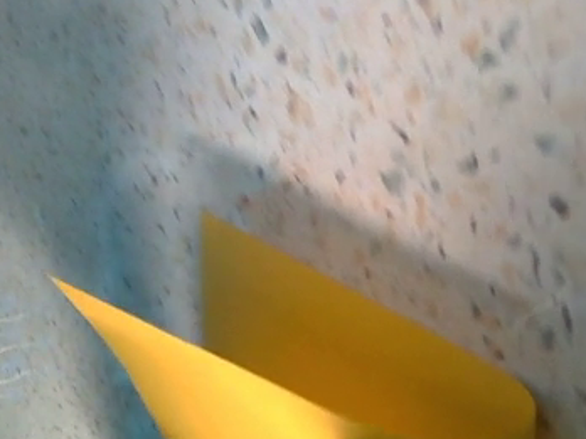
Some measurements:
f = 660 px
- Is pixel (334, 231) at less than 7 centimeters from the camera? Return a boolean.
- False
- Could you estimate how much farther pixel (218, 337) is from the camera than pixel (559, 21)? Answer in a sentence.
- The depth of pixel (218, 337) exceeds that of pixel (559, 21) by 7.8 centimeters.
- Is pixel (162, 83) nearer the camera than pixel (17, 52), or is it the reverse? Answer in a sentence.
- Pixel (162, 83) and pixel (17, 52) differ in depth, and the closer of them is pixel (162, 83).
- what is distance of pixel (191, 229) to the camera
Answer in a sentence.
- Along the camera's viewing axis, pixel (191, 229) is 15.3 centimeters out.
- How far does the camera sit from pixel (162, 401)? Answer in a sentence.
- Seen from the camera, pixel (162, 401) lies at a depth of 14.4 centimeters.
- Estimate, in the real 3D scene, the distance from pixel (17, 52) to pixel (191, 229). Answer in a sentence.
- The vector from pixel (17, 52) to pixel (191, 229) has a length of 12.6 centimeters.
